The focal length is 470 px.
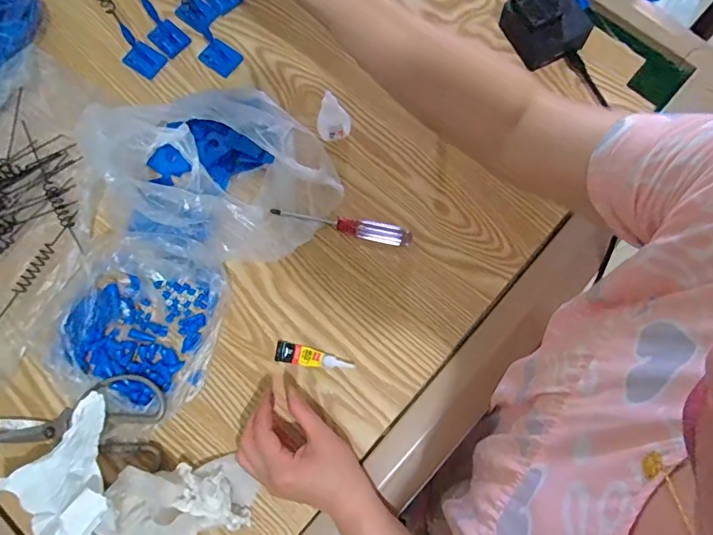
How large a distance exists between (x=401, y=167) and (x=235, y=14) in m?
0.286

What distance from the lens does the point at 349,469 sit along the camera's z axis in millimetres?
395

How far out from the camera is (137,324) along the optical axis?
490 mm

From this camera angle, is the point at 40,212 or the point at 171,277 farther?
the point at 40,212

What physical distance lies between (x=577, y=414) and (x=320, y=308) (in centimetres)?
26.8

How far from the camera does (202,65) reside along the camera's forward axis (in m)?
0.569

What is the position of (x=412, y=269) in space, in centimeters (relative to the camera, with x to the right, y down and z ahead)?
(6.0, 0.3, 48.8)

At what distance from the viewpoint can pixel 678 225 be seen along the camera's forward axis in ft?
0.835

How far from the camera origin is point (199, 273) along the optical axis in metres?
0.478

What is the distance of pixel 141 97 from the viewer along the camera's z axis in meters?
0.570

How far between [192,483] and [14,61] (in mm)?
497

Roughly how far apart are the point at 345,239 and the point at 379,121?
0.146 m

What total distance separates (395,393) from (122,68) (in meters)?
0.495

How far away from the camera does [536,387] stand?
14.11 inches

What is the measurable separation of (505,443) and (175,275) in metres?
0.353

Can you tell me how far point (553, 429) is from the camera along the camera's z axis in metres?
0.312

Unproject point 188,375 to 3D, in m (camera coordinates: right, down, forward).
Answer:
(-0.167, 0.108, 0.471)

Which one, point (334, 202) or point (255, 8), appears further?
point (255, 8)

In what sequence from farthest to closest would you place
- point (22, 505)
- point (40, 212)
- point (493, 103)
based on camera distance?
point (40, 212)
point (22, 505)
point (493, 103)

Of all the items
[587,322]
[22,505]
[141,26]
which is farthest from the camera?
[141,26]

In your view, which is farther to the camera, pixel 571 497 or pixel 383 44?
pixel 383 44

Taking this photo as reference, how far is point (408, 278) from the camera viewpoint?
19.11 inches

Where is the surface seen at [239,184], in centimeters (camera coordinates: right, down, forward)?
(-12.9, -9.2, 52.5)
